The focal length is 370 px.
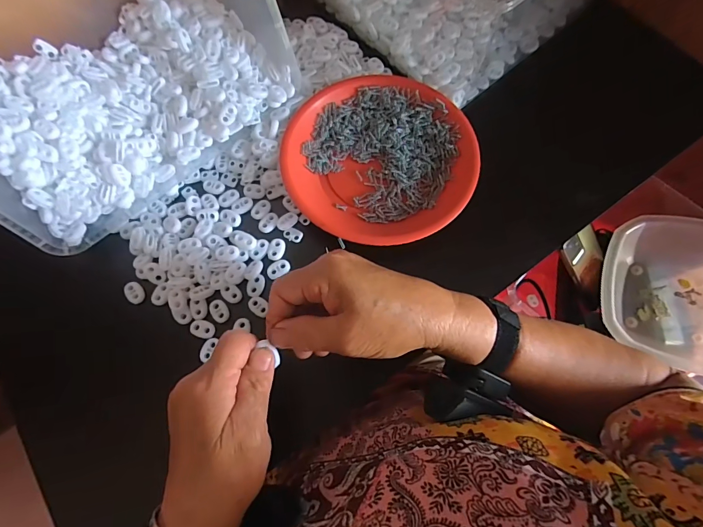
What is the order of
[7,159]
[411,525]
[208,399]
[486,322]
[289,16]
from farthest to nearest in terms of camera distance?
[289,16], [7,159], [486,322], [208,399], [411,525]

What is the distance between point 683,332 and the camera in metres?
0.553

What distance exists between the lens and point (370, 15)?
419mm

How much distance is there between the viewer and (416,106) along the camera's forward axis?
0.399m

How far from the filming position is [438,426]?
24.2cm

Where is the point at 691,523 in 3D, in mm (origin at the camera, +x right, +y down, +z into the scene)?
(145, 111, 158)

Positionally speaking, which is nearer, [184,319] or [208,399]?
[208,399]

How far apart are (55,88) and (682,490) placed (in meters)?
0.537

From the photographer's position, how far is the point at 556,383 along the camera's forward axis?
0.870 feet

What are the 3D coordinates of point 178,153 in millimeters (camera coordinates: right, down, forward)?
(-174, -111, 373)

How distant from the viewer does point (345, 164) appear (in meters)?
0.394

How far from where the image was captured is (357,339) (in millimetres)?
231

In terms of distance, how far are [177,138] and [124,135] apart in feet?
0.156

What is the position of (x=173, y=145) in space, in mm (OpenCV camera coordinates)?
(-182, -121, 378)

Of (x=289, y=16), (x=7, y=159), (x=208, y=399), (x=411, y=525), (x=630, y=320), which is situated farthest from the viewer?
(x=630, y=320)

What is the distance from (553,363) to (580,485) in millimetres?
95

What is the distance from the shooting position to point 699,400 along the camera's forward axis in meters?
0.230

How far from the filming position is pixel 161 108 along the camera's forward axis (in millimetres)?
384

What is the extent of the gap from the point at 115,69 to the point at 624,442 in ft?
1.755

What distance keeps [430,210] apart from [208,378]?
249mm

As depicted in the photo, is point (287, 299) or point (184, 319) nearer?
point (287, 299)

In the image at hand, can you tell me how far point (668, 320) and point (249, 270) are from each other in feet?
2.026
